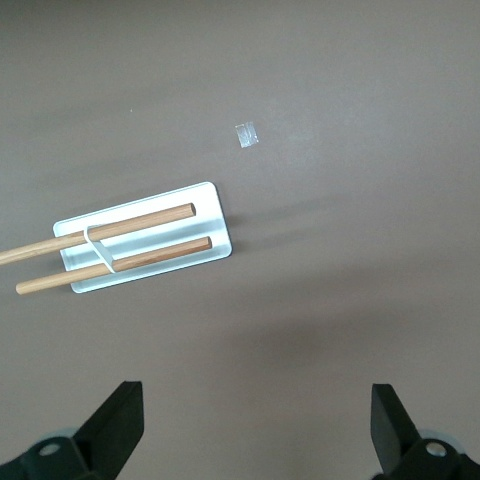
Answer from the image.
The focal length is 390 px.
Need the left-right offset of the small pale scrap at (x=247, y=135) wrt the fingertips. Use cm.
4 to the left
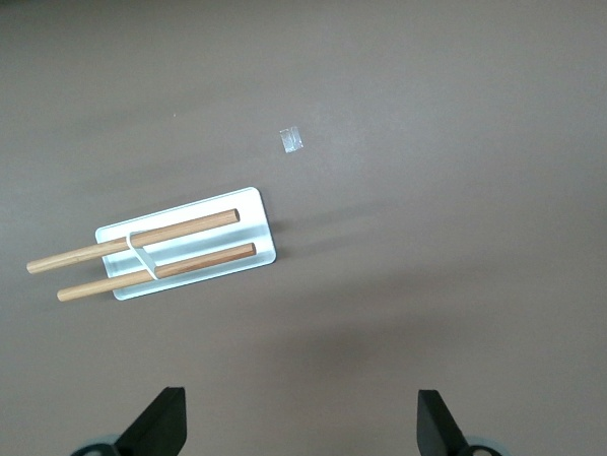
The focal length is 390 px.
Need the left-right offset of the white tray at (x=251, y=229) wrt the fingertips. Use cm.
9 to the left
